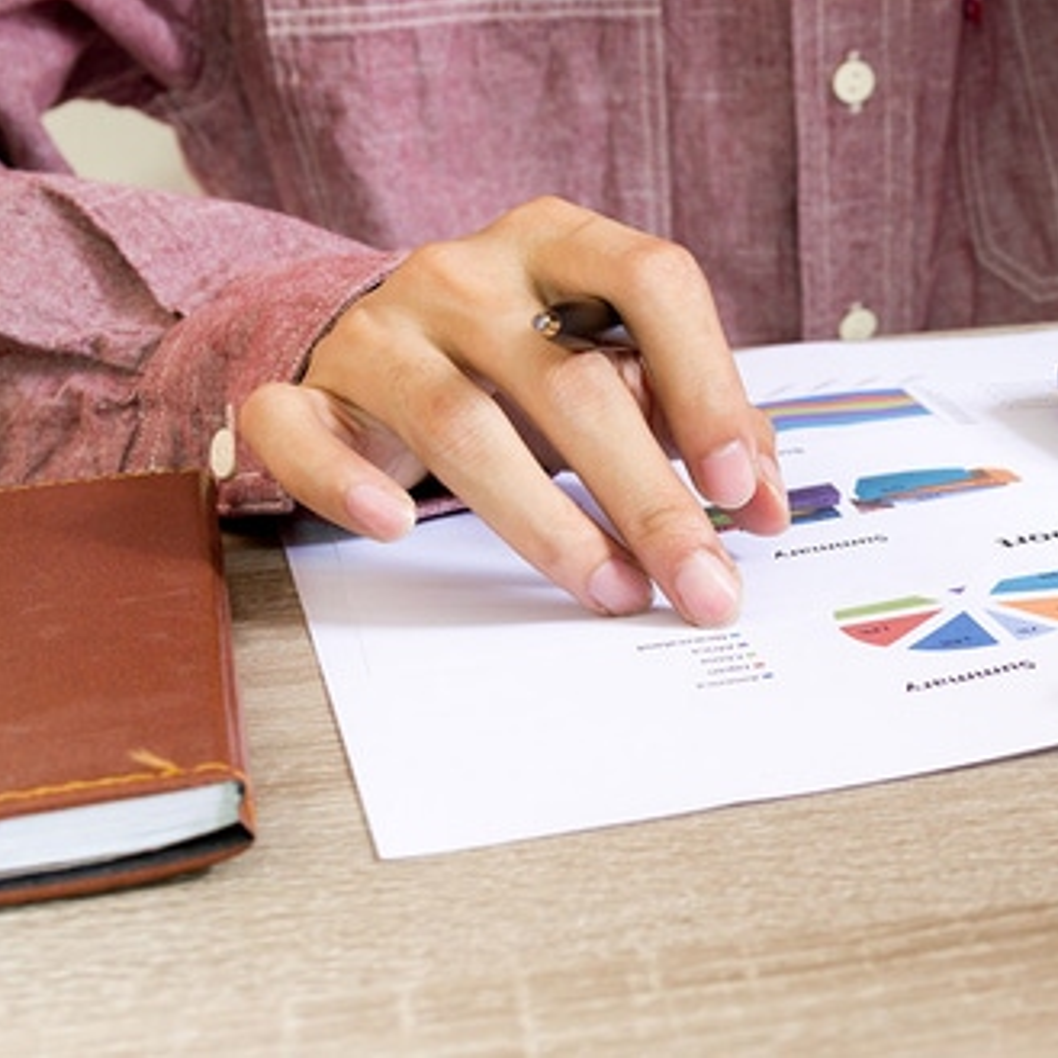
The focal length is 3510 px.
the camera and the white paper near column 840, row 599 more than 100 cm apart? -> Nope.
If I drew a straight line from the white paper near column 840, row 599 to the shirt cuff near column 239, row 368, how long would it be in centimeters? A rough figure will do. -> Around 17 cm.
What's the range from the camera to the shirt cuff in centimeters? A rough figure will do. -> Around 83 cm.
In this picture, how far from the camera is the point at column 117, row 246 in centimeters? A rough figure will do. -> Around 89 cm.
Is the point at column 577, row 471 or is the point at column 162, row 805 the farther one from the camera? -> The point at column 577, row 471.
